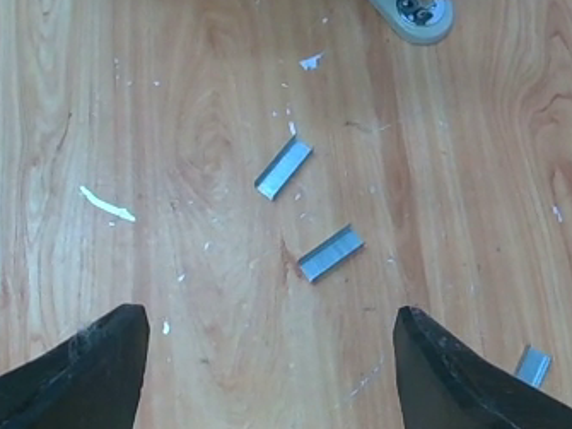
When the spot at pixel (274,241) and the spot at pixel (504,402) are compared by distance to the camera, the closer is the spot at pixel (504,402).
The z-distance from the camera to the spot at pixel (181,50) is 37 cm.
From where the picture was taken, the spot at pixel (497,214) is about 36 cm away.
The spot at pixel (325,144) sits 36 cm from the camera.
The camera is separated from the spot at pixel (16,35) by 37 cm.
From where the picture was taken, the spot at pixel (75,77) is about 37 cm away.
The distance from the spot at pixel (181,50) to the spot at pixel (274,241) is 12 cm.
